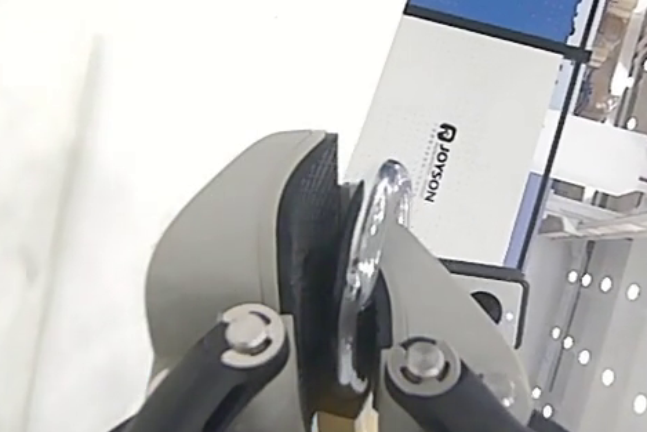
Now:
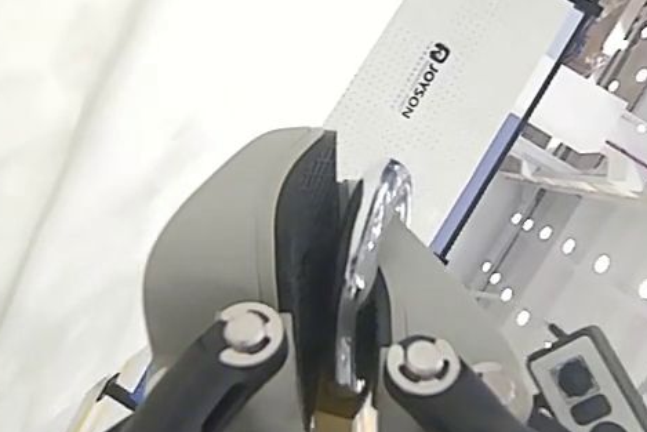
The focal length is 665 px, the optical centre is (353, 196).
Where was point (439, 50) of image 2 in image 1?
[445, 130]
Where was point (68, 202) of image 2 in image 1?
[59, 324]
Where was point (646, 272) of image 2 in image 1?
out of view
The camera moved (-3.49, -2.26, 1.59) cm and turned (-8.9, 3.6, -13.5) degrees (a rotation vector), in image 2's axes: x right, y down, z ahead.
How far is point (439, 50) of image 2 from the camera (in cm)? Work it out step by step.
In image 1: (445, 130)
Lens distortion: small
Without the rotation = (445, 130) rotated by (8.9, -3.6, 13.5) degrees = (430, 44)
Disparity in x = 430 − 439 = -9 px, too small to triangulate
Estimated depth ≈ 316.2 cm
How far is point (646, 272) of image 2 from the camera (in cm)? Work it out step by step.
In image 1: out of view, so can't triangulate
Estimated depth ≈ 738.9 cm
